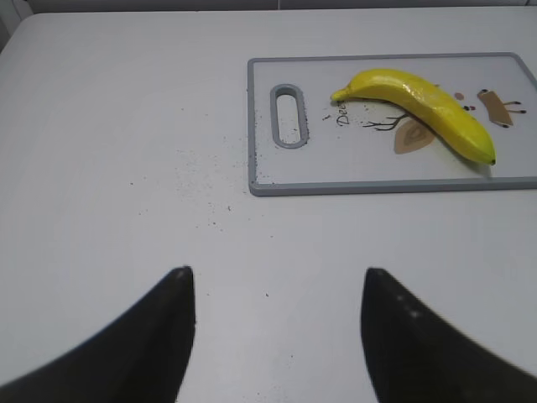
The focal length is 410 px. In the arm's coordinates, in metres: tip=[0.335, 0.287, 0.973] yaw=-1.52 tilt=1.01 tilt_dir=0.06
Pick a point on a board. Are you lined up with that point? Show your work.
Board: pixel (387, 183)
Where the gripper would land if lowered vertically: below the picture
Offset right in the picture ≈ 0.112 m
Offset up in the picture ≈ 0.211 m
Picture right, in the arm's axes = (cos(yaw), sin(yaw)) = (cos(-1.52), sin(-1.52)) = (0.051, -0.999)
Picture up, in the arm's axes = (-sin(yaw), cos(yaw)) = (0.999, 0.051)
Move = offset right · picture right + offset up · picture up = 0.112 · (0.051, -0.999) + 0.211 · (0.999, 0.051) = (0.217, -0.101) m
Target = tip + move = (0.335, 0.287) + (0.217, -0.101) = (0.552, 0.186) m
Distance to move = √(0.217² + (-0.101)²) = 0.239 m
Lined up (within 0.02 m)? 0.239 ≥ 0.02, so no
